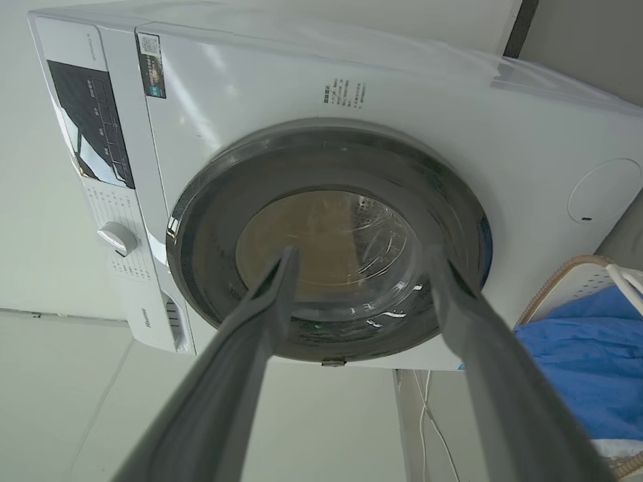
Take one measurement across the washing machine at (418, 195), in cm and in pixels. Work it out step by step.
Physical span ≈ 81.8 cm
Edge pixels: (75, 168), (622, 212)
Span in the image = √((622 - 75)² + (212 - 168)²) = 549 px
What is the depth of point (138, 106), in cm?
38.4
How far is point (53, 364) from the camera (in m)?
0.986
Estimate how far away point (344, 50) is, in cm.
41.1
